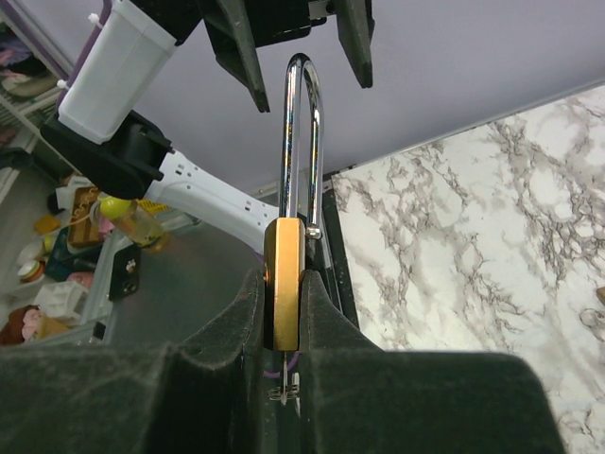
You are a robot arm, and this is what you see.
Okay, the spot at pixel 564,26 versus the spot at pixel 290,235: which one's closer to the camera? the spot at pixel 290,235
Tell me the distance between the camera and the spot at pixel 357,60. 170 mm
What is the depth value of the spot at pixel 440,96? 742 mm
